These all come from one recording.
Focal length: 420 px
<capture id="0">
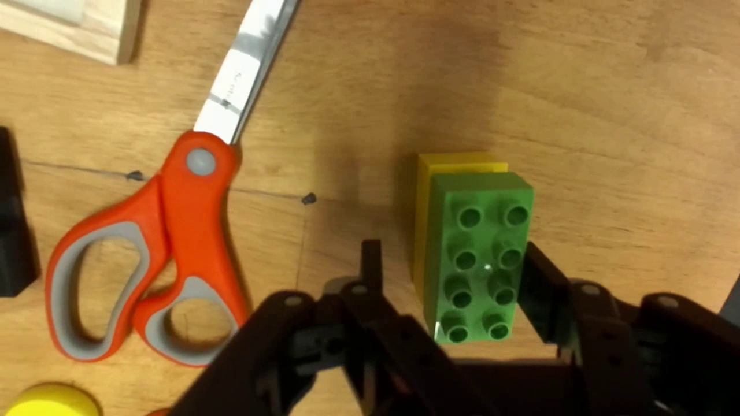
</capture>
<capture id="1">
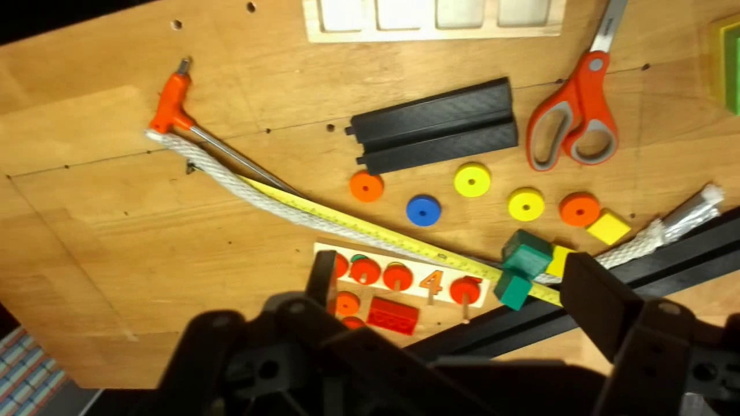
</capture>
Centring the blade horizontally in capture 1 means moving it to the left.
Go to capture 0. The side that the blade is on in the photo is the left.
